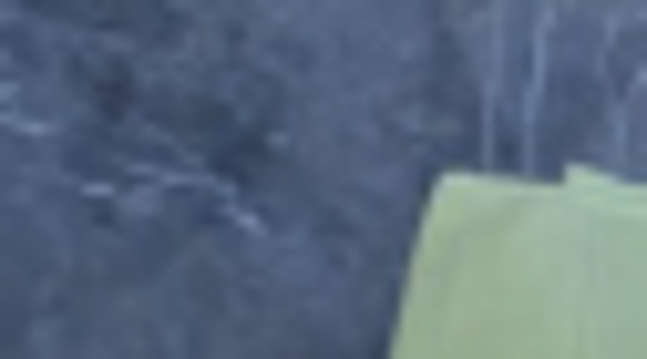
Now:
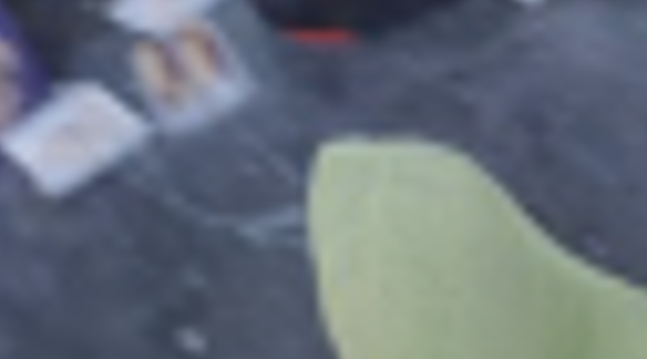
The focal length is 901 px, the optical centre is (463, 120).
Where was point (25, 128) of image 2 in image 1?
out of view
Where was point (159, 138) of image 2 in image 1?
out of view
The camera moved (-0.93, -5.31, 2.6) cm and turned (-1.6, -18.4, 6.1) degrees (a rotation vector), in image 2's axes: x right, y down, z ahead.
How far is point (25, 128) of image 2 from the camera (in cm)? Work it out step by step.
In image 1: out of view, so can't triangulate
Depth by eye: about 50.9 cm
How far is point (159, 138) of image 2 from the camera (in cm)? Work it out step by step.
In image 1: out of view, so can't triangulate
Depth by eye: about 48.1 cm
